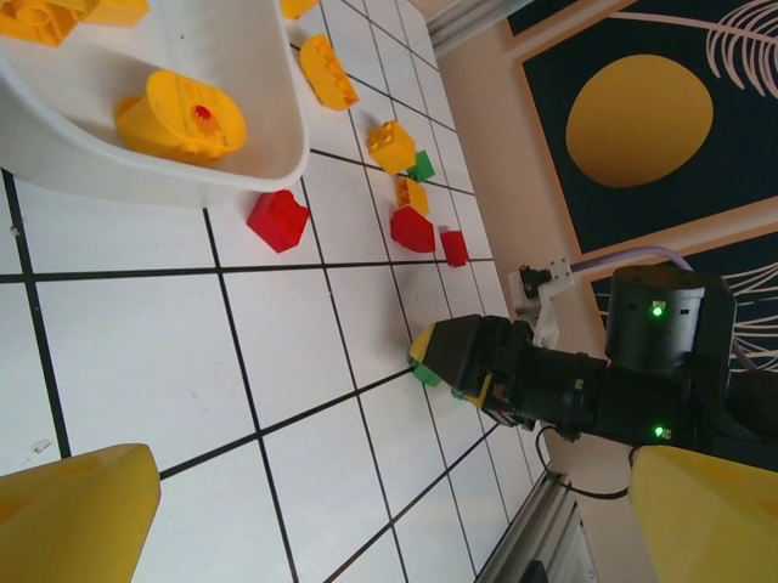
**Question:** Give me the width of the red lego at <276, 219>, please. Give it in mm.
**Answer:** Approx. 38 mm

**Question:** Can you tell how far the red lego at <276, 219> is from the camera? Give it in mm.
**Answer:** Approx. 314 mm

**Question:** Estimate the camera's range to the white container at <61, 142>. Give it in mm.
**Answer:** Approx. 174 mm

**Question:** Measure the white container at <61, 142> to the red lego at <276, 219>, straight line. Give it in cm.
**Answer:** Approx. 14.8 cm

